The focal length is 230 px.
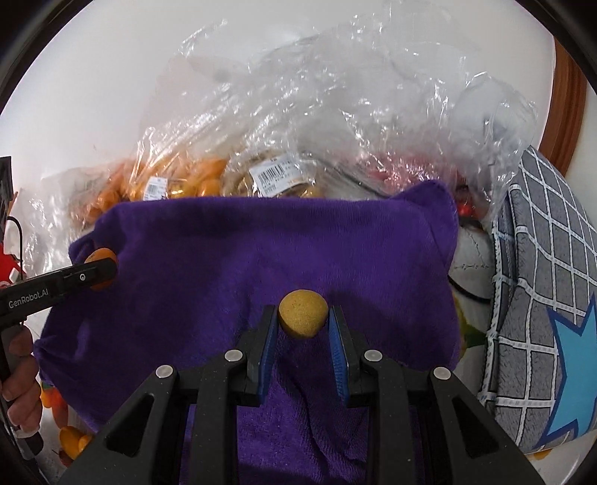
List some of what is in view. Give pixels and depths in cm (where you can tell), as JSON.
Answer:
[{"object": "towel", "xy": [261, 254], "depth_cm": 18.2}, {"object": "small tan round fruit", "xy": [303, 314], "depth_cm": 11.1}, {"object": "grey checked cushion", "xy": [540, 261]}, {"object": "mandarin", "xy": [100, 256]}]

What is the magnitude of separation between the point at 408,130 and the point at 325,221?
0.109 meters

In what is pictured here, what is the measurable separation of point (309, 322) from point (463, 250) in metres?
0.165

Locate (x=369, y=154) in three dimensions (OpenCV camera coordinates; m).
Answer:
(0.061, -0.091, 0.192)

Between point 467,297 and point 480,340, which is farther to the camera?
point 467,297

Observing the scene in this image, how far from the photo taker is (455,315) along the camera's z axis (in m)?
0.107

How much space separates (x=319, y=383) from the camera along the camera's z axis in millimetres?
117

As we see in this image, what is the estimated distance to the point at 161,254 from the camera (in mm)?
192

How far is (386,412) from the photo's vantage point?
48 mm

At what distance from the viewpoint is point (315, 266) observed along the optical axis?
170mm

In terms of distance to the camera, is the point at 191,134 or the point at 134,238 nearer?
the point at 134,238

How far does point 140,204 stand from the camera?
19.8 cm

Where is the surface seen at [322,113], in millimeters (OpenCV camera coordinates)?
(19, -136, 194)

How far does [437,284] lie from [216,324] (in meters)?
0.148

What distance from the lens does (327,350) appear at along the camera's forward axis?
12.9 cm

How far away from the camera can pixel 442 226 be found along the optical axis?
148 millimetres

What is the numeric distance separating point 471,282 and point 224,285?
0.202m

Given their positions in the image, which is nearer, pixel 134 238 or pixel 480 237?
pixel 480 237
